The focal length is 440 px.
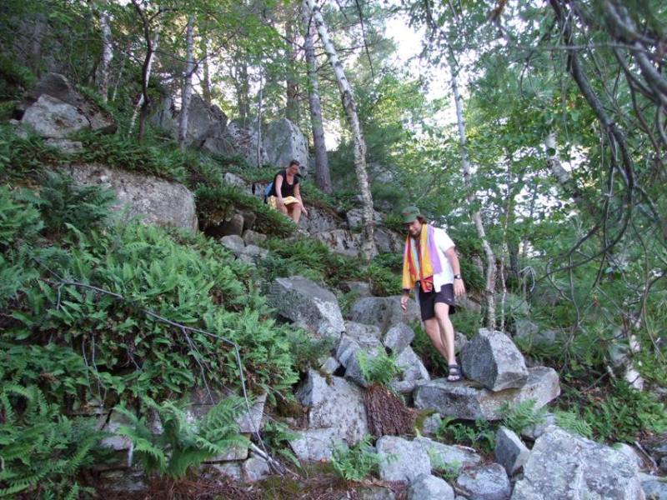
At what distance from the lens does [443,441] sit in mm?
5125

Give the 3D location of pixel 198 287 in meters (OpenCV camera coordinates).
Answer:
(-1.45, 0.40, 4.76)

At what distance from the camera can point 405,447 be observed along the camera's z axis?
4.29 metres

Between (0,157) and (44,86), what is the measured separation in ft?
15.4

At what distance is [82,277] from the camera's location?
4.13 metres

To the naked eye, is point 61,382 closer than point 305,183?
Yes

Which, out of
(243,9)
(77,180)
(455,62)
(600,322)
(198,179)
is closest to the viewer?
(455,62)

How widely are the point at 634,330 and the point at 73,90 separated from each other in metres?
11.9

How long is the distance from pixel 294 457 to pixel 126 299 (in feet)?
6.81

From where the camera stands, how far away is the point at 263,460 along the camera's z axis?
3926 mm

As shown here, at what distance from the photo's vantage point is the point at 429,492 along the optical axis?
11.9 feet

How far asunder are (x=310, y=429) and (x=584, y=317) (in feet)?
10.4

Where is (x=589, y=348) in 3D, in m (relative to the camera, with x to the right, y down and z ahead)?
(3.96, 1.53, 6.86)

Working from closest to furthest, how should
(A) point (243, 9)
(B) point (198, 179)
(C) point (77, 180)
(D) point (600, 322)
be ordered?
(D) point (600, 322) → (C) point (77, 180) → (B) point (198, 179) → (A) point (243, 9)

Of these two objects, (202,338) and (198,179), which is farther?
(198,179)

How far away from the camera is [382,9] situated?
9750 millimetres

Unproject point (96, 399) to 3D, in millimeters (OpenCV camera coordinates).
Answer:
(-1946, 1228, 3646)

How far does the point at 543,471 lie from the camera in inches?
140

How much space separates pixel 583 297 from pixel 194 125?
51.6ft

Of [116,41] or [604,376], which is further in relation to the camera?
[116,41]

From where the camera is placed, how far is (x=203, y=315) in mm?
4301

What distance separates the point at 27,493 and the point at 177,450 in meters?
0.96

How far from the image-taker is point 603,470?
3465 millimetres
